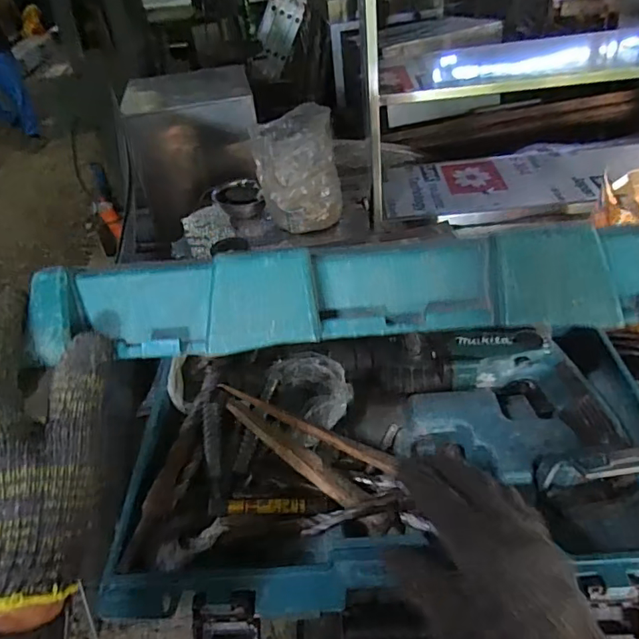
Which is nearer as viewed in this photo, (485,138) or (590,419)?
(590,419)

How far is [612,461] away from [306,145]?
2.936 feet

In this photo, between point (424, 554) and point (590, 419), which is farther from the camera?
point (590, 419)

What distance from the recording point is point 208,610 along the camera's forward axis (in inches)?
15.02

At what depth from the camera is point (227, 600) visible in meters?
0.382

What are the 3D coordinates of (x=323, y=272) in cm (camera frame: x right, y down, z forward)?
(0.3, -3.0, 31.6)

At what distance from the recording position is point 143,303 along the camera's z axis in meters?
0.316

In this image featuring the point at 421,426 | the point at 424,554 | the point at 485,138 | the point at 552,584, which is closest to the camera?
the point at 552,584

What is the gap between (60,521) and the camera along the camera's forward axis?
0.254 m

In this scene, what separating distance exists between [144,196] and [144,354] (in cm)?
152.6

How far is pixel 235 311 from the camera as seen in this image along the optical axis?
290 millimetres

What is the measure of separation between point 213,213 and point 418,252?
1.067 metres

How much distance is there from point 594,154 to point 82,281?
4.412ft

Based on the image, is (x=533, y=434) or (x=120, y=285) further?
(x=533, y=434)

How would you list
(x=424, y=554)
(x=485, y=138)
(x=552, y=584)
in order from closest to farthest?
(x=552, y=584) → (x=424, y=554) → (x=485, y=138)

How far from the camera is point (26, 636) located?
0.243 meters

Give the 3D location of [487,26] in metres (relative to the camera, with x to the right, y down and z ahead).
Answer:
(0.524, -0.917, 1.580)

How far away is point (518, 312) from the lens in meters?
0.283

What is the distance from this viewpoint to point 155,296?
0.316 metres

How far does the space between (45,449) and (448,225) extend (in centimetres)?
98.7

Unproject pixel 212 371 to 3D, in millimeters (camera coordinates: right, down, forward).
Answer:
(-120, 59, 567)

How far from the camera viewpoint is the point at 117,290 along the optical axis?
316 mm

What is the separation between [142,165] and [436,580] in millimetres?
1618
